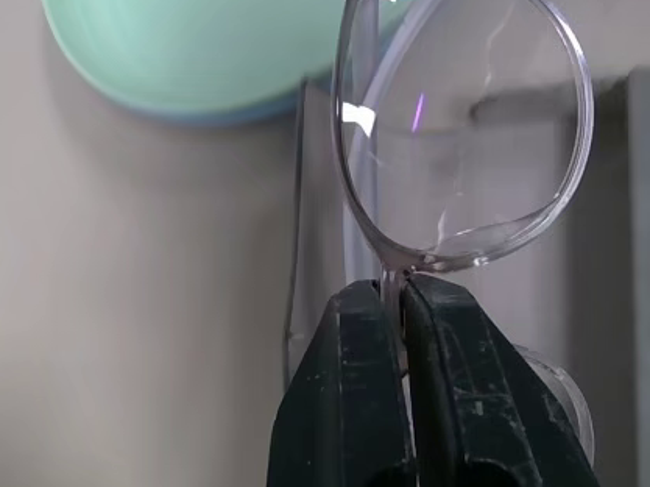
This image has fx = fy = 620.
the light blue plate at (222, 111) observed depth ... 8.6 inches
camera-to-pixel (272, 479) distance ... 2.5 inches
range pixel (70, 133) to the light blue plate at (222, 111) ... 3.7 inches
pixel (75, 280) depth estimate ... 10.1 inches
straight-line distance pixel (105, 180) to pixel (94, 322) ... 2.3 inches
pixel (164, 56) range from camera ... 9.4 inches
straight-line distance pixel (95, 409) to pixel (75, 280) ... 2.1 inches
pixel (105, 180) range from camera ... 10.2 inches
